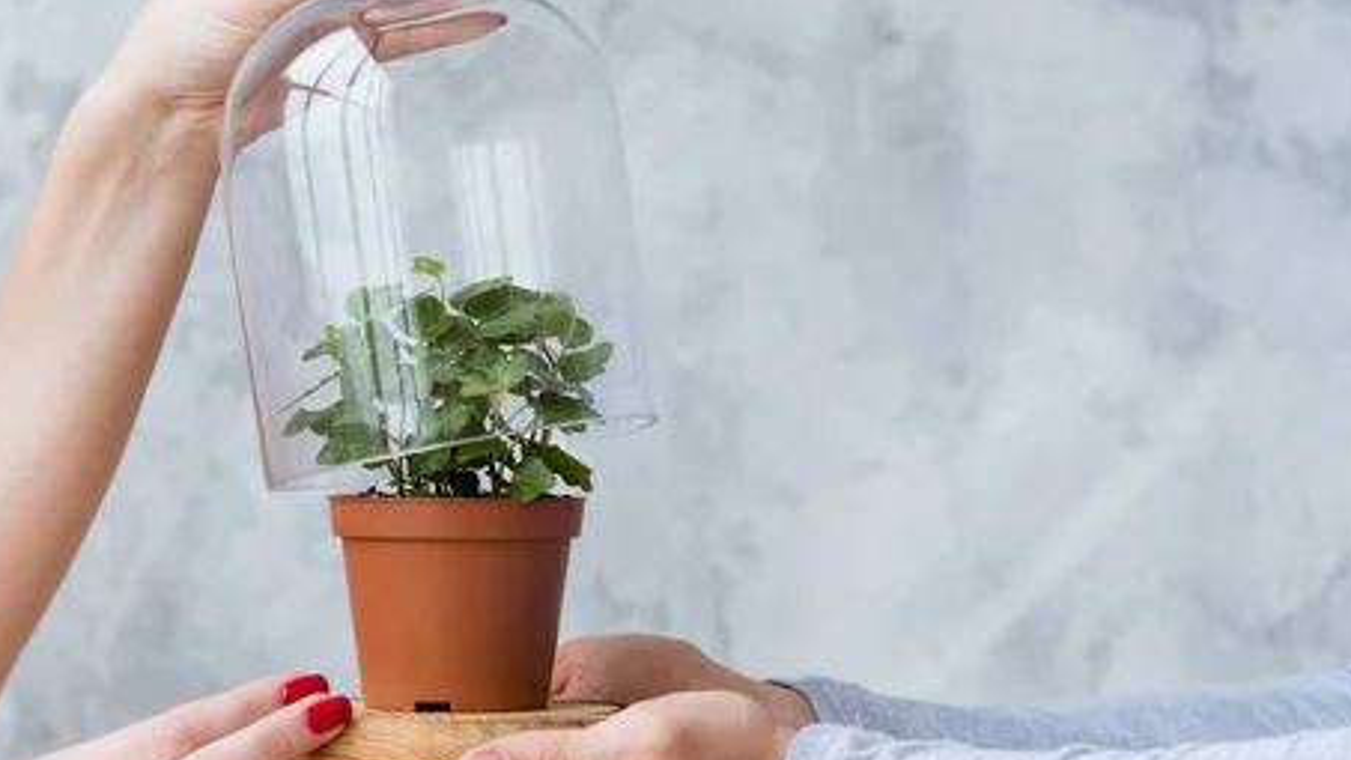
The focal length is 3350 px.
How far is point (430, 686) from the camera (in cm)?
135.2
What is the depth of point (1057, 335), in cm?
186.4
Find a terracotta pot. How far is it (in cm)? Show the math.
Location: (457, 597)
Edge pixels: (353, 591), (562, 606)
Size in the image = √((562 − 353)² + (606 − 591)²) = 210 px
Actual size ≈ 8.4 cm
Distance = focal length × actual size / size in the image = 3350 × 8.4 / 210 = 134.0 cm
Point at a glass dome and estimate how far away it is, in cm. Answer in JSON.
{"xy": [427, 225], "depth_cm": 140.5}
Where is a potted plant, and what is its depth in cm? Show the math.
Location: (457, 484)
Edge pixels: (439, 263), (457, 710)
Size in the image = √((457 − 439)² + (710 − 263)²) = 447 px
Actual size ≈ 18.1 cm
Distance = focal length × actual size / size in the image = 3350 × 18.1 / 447 = 135.6 cm
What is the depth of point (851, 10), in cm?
185.5
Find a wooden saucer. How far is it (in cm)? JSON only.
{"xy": [422, 749], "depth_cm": 130.4}
